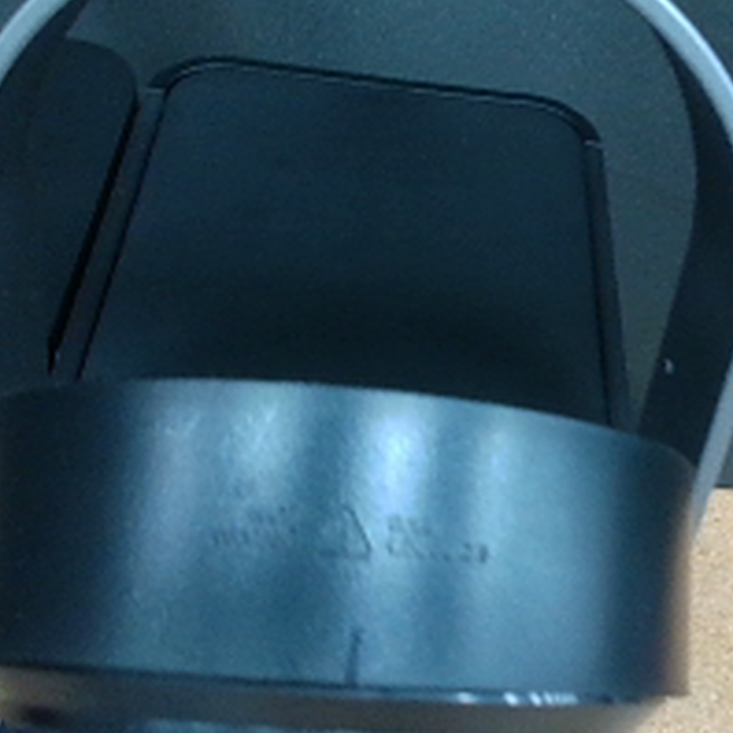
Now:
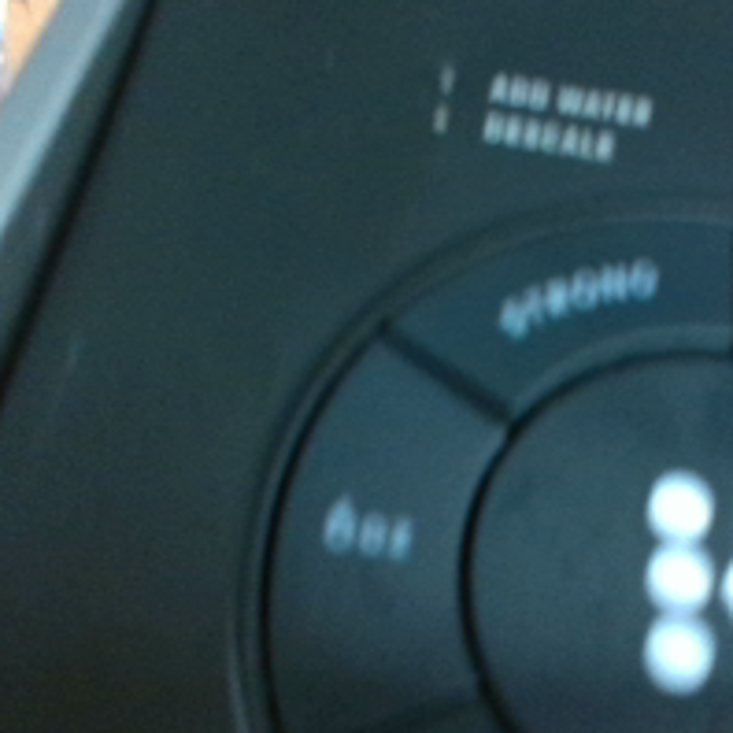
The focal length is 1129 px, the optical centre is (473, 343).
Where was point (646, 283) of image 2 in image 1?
out of view
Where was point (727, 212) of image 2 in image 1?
out of view
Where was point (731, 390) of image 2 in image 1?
out of view
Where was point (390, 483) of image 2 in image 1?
out of view
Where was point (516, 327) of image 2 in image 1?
out of view
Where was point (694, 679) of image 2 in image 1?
out of view
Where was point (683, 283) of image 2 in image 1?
out of view
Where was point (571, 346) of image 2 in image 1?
out of view
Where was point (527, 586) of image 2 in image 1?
out of view
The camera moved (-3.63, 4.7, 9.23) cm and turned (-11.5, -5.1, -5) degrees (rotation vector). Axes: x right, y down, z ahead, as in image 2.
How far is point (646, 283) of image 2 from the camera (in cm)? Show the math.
Same point in image 1: out of view, so can't triangulate
Depth ≈ 9.3 cm
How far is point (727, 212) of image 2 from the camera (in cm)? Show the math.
Same point in image 1: out of view, so can't triangulate
Depth ≈ 9.8 cm
